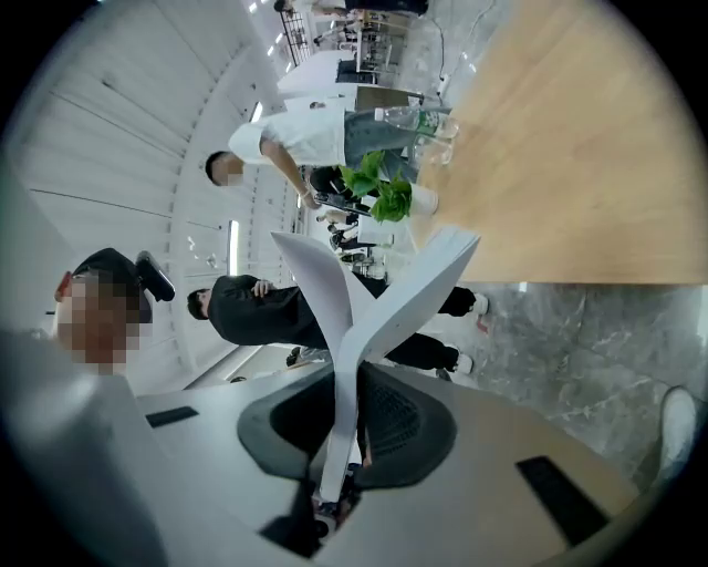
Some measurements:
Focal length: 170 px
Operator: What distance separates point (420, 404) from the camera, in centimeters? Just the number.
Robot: 5.5
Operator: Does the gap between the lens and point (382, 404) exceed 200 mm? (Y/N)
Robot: N
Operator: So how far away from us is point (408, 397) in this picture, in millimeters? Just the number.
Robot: 61
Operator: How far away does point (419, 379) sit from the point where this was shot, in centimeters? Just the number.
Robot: 7.4
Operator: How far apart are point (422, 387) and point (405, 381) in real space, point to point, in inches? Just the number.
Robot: 0.4
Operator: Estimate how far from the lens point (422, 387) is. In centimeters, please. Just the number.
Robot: 6.7
